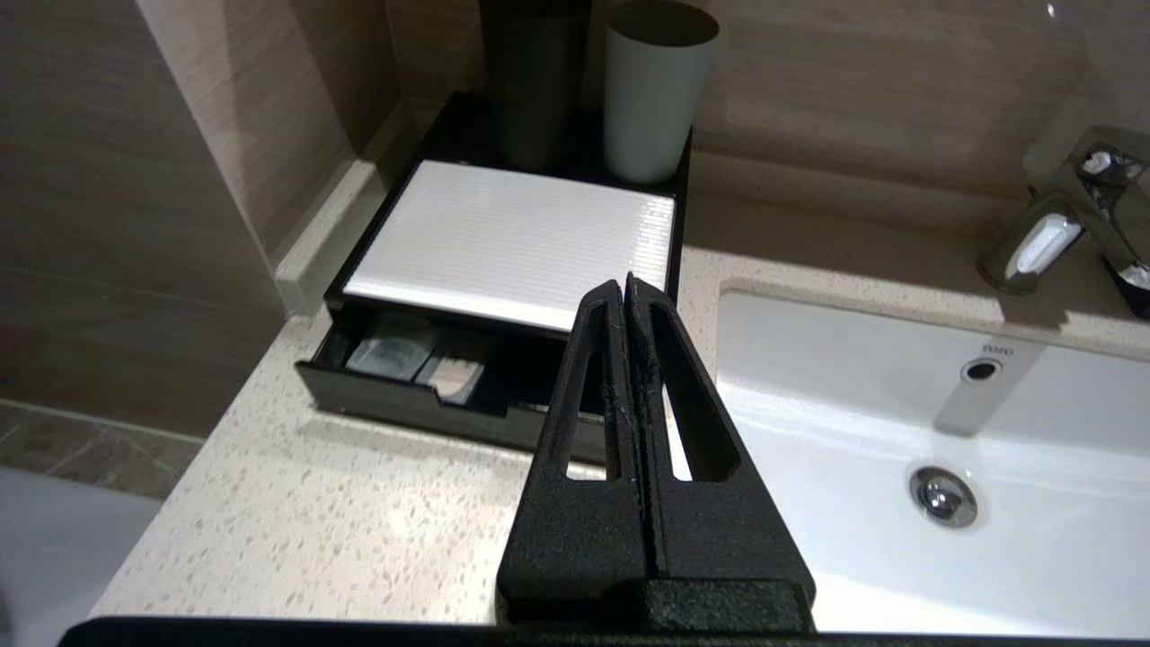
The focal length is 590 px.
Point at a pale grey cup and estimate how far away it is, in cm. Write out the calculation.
Pixel: (649, 75)
Edges: (604, 78), (697, 103)
Size in pixels = √((697 - 604)² + (103 - 78)²) = 96 px
Real size ≈ 6.6 cm
Depth = focal length × real size / size in pixels = 590 × 6.6 / 96 = 40.6 cm
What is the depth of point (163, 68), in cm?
28.1
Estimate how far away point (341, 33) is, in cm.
42.7
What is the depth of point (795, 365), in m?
0.530
